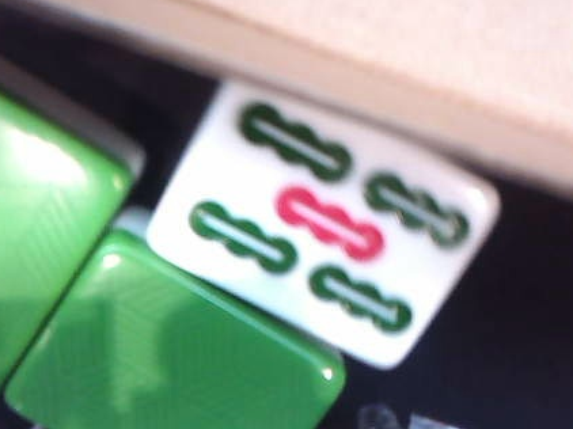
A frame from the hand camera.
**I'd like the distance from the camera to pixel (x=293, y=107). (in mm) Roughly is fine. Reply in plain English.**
The range from the camera to pixel (x=293, y=107) is 84 millimetres.

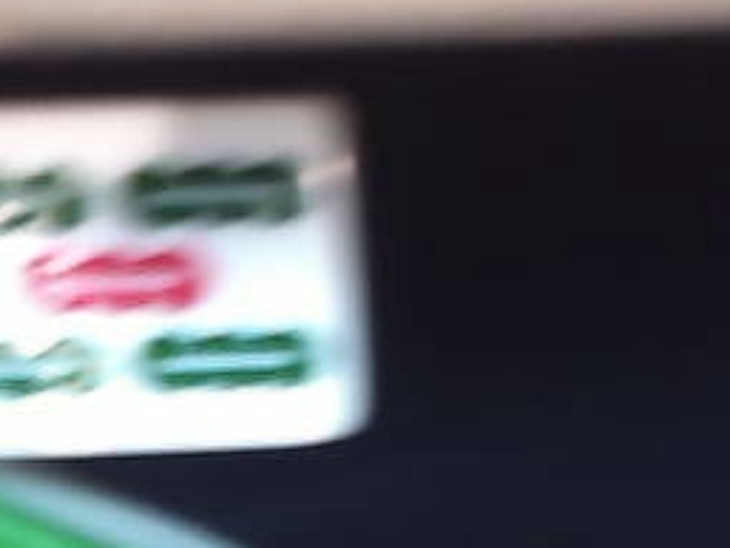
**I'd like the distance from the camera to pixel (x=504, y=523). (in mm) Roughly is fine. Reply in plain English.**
The range from the camera to pixel (x=504, y=523) is 149 millimetres.

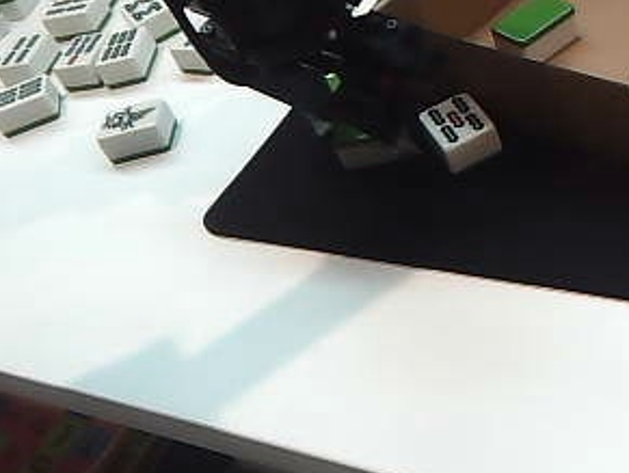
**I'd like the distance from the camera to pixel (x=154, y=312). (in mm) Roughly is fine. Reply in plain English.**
The range from the camera to pixel (x=154, y=312) is 566 millimetres.

